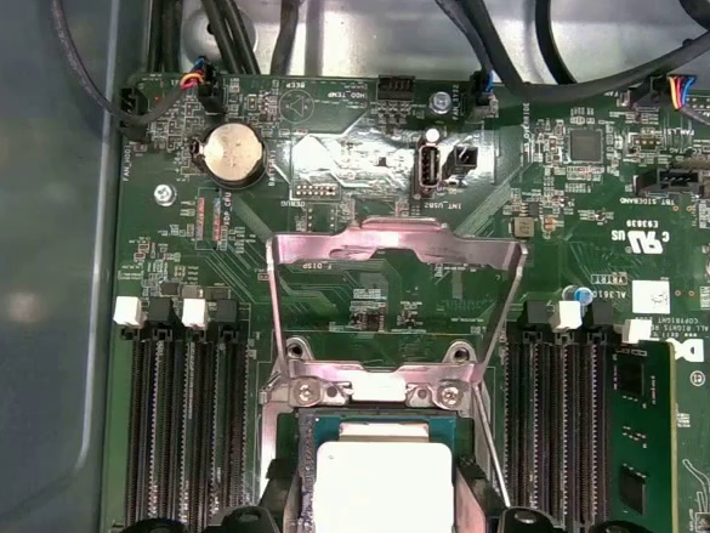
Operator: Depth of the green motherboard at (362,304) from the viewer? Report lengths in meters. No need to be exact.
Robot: Depth: 0.16 meters.
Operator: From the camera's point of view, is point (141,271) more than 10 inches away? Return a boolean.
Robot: False
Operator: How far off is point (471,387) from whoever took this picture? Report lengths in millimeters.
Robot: 158 millimeters.
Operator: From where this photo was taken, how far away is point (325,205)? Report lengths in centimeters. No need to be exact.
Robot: Looks like 17 centimeters.
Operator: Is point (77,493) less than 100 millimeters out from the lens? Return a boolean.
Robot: False
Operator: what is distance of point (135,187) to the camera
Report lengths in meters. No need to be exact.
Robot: It's 0.16 meters away.
